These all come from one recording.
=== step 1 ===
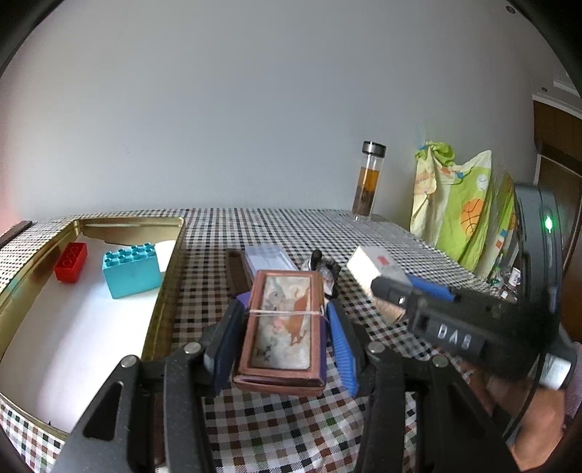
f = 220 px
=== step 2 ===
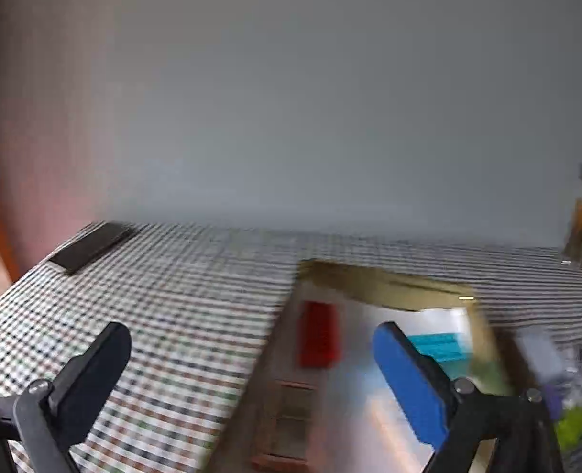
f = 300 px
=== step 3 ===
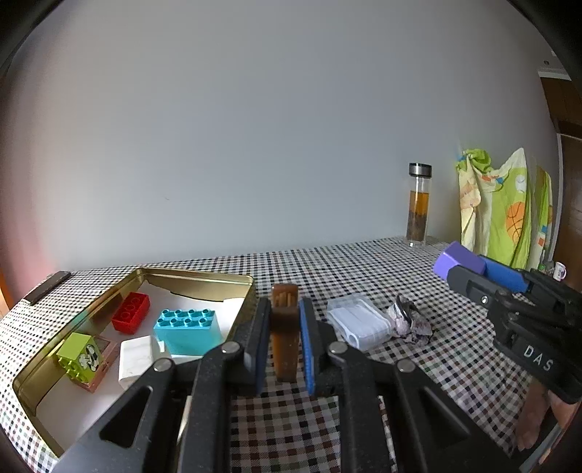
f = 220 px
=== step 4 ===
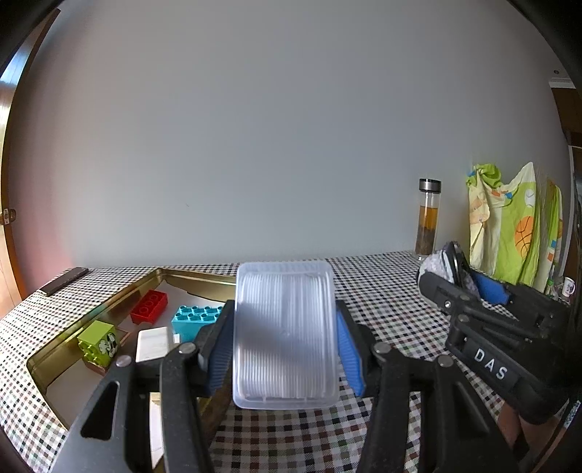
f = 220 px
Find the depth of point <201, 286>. 32.1cm.
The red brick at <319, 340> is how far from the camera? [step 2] 22.9cm.
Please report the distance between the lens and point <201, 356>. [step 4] 7.2cm.
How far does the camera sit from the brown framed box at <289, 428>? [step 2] 16.4cm.
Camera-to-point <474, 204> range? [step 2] 44.7cm.
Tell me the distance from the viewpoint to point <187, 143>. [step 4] 42.5cm.
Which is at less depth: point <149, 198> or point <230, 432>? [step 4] Point <230, 432>.
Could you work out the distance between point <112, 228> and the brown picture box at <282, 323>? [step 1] 30.0cm.
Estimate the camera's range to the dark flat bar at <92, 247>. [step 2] 38.7cm.
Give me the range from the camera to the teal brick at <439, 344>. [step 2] 20.8cm.
